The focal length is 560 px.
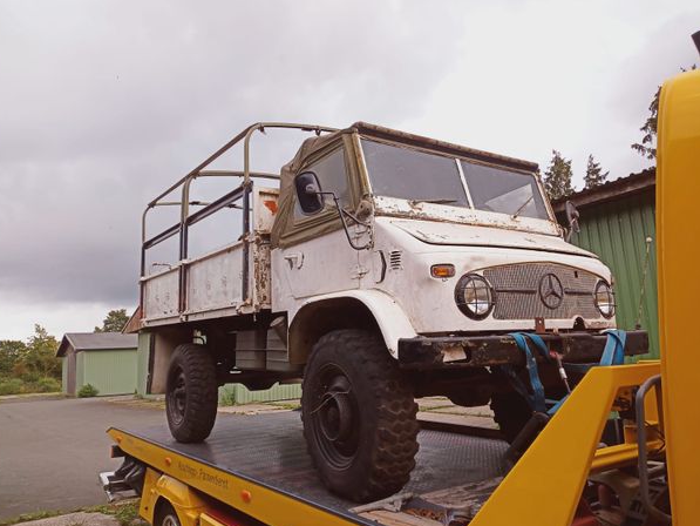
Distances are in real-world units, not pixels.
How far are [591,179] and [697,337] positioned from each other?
32.9 m

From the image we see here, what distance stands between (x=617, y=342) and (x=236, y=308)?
3.31 m

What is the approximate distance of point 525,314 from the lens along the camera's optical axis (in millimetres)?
3298

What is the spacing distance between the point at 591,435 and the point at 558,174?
30091 millimetres

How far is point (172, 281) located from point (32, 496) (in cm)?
442

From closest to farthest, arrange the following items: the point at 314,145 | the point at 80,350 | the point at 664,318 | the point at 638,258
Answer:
1. the point at 664,318
2. the point at 314,145
3. the point at 638,258
4. the point at 80,350

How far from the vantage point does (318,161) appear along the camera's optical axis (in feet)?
14.1

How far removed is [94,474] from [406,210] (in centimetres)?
845

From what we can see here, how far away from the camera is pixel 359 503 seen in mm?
3052

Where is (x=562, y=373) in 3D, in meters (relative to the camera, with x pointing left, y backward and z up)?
(-1.02, -2.67, -0.53)

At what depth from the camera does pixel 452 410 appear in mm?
10892

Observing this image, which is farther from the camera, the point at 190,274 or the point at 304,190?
the point at 190,274

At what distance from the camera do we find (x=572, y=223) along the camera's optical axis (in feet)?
15.8

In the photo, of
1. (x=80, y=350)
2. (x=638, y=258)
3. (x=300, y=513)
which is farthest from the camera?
(x=80, y=350)

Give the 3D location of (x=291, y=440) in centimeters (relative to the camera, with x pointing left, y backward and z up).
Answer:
(56, -532, -169)

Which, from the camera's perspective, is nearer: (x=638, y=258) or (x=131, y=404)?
(x=638, y=258)

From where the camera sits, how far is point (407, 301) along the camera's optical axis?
324 centimetres

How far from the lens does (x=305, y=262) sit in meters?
4.20

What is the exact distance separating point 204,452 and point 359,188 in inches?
107

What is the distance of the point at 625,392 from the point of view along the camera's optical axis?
2200 mm

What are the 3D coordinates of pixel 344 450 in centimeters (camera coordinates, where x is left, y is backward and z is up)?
(3, -332, -111)

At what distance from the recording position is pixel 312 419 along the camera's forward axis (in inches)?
138
